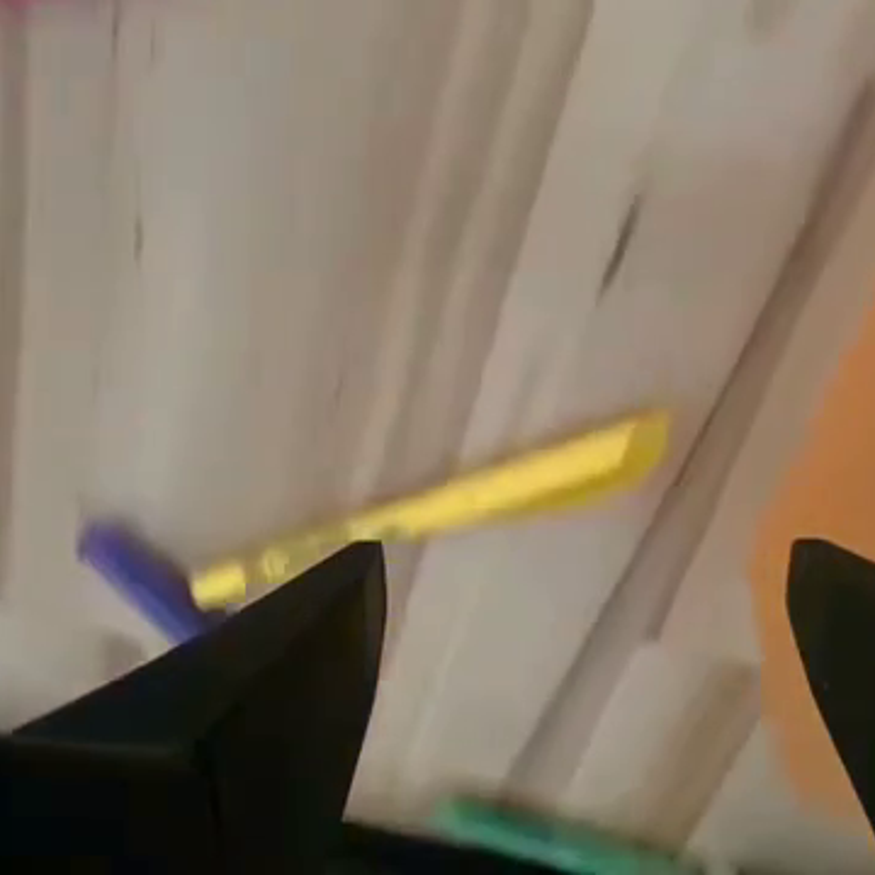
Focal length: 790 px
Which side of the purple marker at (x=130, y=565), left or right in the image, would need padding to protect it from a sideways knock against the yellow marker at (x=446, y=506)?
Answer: Right.
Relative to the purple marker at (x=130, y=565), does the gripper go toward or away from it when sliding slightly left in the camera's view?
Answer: Toward.
